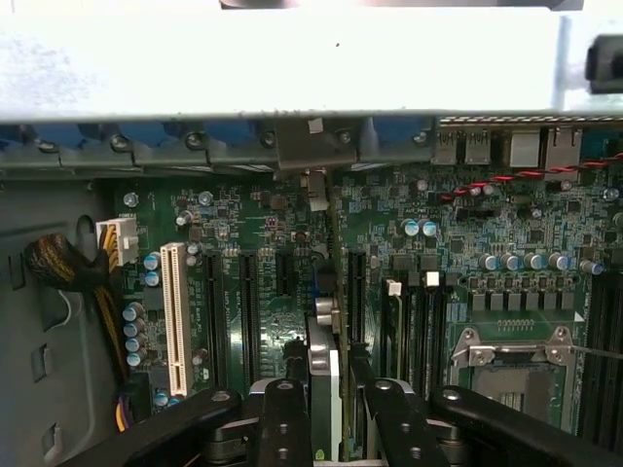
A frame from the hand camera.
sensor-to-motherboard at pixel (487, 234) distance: 21.7 centimetres.
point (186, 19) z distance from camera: 6.1 centimetres.
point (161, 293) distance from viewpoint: 21.5 centimetres.
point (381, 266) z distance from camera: 21.9 centimetres.
